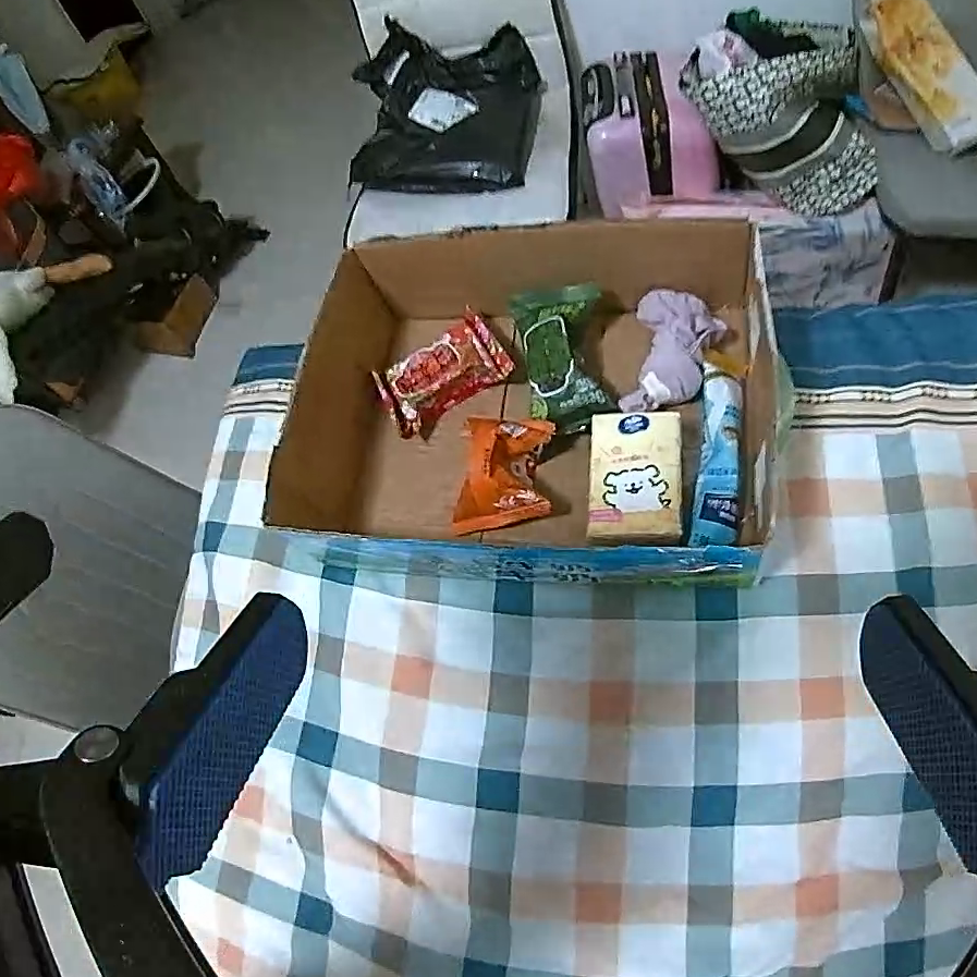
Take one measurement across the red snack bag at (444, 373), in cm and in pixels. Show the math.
Actual size ≈ 10.4 cm
Endpoints: (389, 411), (495, 339)
Apparent size = sqrt((495 - 389)^2 + (411 - 339)^2) = 128 px
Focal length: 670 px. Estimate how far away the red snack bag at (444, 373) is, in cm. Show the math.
Distance = focal length * actual size / apparent size = 670 * 10.4 / 128 = 54.4 cm
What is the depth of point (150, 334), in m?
1.63
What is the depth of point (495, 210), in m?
1.10
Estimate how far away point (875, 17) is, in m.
0.95
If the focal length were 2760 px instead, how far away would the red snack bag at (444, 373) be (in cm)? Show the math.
Distance = focal length * actual size / apparent size = 2760 * 10.4 / 128 = 224.2 cm
